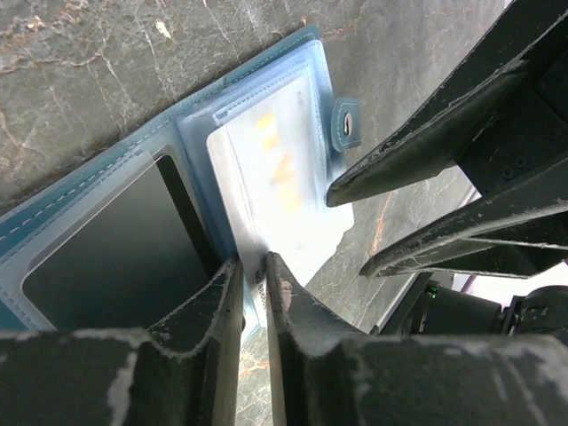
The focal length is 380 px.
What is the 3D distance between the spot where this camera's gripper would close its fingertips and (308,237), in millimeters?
37

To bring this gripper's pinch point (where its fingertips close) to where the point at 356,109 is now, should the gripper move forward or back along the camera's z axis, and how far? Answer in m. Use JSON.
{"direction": "forward", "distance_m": 0.044}

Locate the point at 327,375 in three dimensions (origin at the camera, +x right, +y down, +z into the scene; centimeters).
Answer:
(0.4, 1.5, 3.7)

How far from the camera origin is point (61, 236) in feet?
0.303

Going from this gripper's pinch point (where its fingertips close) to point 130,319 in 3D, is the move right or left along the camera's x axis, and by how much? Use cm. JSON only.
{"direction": "left", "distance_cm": 3.4}

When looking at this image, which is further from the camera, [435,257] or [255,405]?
[255,405]

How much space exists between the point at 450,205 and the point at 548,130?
10.24 inches

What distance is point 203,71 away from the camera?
12.4 cm

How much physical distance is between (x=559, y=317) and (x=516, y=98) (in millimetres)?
199

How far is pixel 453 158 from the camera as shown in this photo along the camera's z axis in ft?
0.612

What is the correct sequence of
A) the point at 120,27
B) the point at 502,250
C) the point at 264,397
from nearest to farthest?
the point at 120,27
the point at 502,250
the point at 264,397

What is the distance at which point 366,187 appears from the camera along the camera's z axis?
0.168m

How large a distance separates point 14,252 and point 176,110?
60 mm

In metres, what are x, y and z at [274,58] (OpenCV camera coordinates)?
(-0.004, -0.060, 0.149)

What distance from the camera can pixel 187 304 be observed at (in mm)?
92

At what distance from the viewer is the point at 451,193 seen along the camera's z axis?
0.405m

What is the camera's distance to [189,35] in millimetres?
117

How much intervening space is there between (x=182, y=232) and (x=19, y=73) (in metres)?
0.062

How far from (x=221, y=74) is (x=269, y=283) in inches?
2.84

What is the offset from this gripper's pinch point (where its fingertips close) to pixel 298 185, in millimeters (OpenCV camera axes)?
(18, -30, 12)

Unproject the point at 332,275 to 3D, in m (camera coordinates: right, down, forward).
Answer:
(0.028, 0.036, 0.226)

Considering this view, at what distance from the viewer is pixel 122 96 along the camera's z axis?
10.4cm

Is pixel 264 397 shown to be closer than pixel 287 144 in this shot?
No

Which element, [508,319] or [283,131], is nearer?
[283,131]

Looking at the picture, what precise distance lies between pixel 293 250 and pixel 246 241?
32mm

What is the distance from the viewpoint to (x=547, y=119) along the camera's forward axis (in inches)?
6.26

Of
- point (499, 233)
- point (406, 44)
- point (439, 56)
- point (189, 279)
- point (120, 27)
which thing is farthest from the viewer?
point (439, 56)
